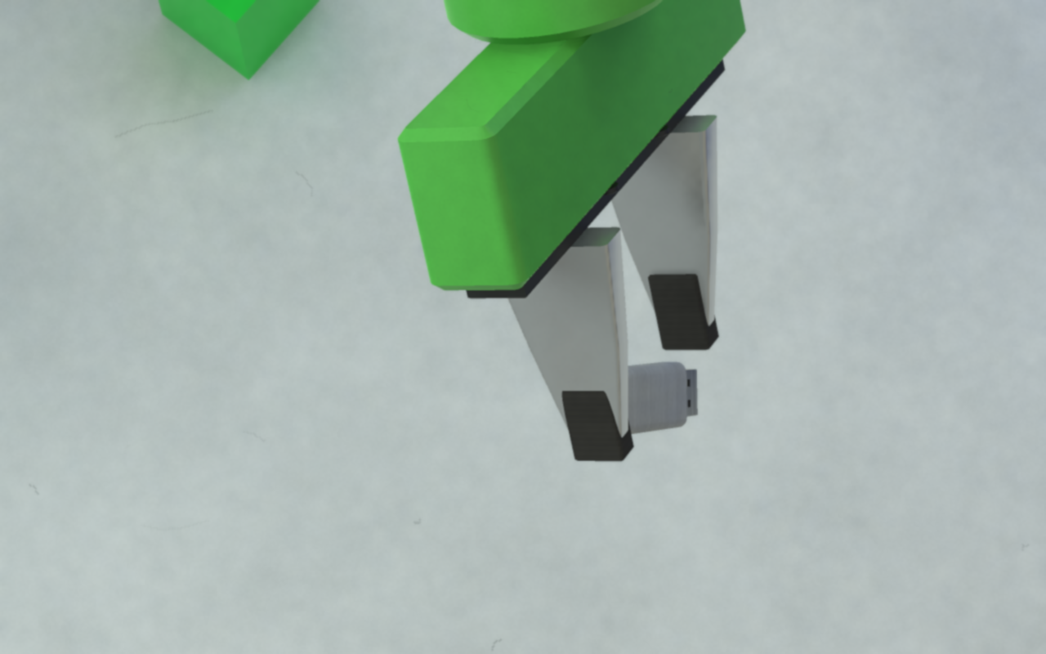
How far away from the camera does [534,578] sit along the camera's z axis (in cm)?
128.1

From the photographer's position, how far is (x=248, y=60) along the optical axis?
1.323m

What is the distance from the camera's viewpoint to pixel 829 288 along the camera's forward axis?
4.296 ft

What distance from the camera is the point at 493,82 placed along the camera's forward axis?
92.0cm

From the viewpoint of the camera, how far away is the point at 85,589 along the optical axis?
1.283 m

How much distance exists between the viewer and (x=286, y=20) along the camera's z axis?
1329mm

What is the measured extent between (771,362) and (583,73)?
376mm

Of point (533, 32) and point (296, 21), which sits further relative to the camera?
point (296, 21)

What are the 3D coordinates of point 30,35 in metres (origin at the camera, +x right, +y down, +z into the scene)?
(-0.166, -0.098, 1.343)

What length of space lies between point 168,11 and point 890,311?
261 mm

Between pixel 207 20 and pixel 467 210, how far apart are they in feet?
1.383

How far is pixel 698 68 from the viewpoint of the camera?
100.1 cm

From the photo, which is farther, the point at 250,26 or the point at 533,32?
the point at 250,26

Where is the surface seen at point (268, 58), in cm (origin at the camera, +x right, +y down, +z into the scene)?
(-8.6, -9.0, 133.9)

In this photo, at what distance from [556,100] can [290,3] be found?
16.09 inches

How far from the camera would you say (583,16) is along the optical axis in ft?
3.057

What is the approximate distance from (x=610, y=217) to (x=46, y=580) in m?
0.220

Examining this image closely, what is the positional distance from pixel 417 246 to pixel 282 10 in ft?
0.296

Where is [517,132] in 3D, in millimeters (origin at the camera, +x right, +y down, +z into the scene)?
(-1, -44, 907)

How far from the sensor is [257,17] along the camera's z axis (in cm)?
130.3

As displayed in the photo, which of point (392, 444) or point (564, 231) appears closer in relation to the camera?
point (564, 231)
